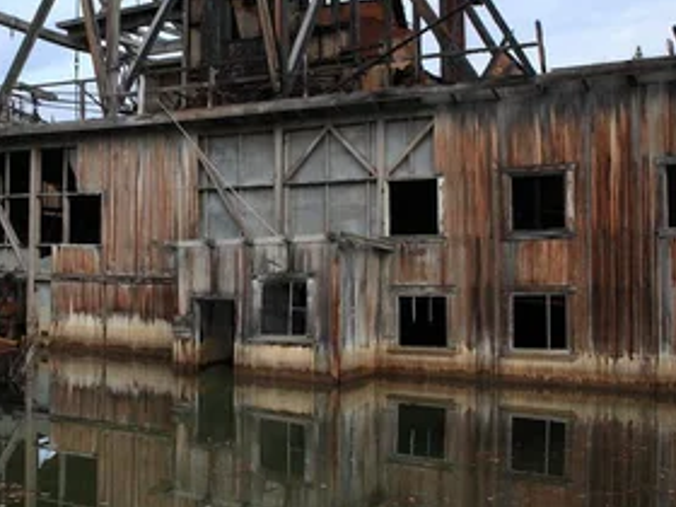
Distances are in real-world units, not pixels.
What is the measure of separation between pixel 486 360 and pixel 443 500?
27.2 ft

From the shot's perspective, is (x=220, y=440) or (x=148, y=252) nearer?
(x=220, y=440)

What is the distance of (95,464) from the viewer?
1086cm

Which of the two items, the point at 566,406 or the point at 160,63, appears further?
the point at 160,63

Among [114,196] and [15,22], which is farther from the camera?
[15,22]

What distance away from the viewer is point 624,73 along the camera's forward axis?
1646cm

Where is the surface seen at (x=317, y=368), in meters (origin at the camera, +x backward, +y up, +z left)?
(-16.58, -2.13, 0.41)

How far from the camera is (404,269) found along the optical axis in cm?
1837

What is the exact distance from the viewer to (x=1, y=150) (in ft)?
74.8

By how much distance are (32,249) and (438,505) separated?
15.6 m

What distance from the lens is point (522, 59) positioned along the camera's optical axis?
17158mm

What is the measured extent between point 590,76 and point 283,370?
7.90 meters

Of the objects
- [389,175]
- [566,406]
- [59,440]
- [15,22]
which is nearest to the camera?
[59,440]

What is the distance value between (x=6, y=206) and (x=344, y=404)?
40.9 feet

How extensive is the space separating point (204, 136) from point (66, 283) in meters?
5.19

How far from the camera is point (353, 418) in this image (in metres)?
13.9

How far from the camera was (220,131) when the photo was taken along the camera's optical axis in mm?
20075

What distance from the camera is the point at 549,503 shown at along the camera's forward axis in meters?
9.34

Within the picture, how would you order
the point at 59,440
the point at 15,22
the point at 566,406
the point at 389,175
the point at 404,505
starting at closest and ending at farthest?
the point at 404,505 → the point at 59,440 → the point at 566,406 → the point at 389,175 → the point at 15,22

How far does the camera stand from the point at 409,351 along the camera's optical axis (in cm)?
1814

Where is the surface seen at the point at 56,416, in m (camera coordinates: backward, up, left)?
(-13.81, -2.61, 4.51)

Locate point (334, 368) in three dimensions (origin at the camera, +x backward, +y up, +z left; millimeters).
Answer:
(-16587, -2127, 99)

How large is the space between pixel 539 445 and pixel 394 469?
240 cm
